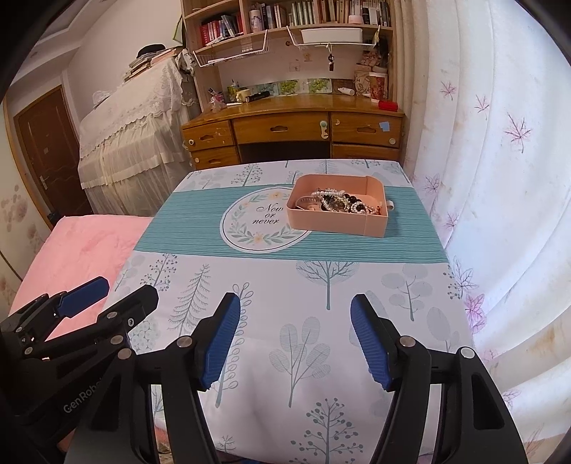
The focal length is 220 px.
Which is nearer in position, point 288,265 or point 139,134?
point 288,265

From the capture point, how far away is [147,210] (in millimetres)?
1432

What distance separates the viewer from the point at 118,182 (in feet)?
4.111

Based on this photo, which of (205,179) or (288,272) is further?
(205,179)

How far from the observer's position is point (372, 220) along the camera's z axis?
13.76 inches

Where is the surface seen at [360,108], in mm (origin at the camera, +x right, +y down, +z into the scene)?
(297, -619, 826)

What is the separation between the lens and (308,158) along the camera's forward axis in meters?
1.075

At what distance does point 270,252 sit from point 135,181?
148.5 cm

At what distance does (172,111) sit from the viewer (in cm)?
103.0

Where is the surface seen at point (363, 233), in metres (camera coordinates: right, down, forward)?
(0.121, -0.020, 0.377)

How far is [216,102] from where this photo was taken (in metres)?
1.091

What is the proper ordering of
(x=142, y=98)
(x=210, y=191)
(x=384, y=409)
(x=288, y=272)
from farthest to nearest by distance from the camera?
(x=142, y=98), (x=210, y=191), (x=288, y=272), (x=384, y=409)

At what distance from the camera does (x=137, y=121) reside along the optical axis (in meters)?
0.998

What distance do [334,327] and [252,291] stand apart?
134mm

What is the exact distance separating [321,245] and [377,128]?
797mm

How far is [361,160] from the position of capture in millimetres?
582

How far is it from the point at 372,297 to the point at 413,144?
0.744 m

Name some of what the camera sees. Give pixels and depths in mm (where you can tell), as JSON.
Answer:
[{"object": "white curtain", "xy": [500, 178]}, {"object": "pink tray", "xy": [335, 223], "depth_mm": 375}, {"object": "jewelry", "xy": [339, 203], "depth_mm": 416}]
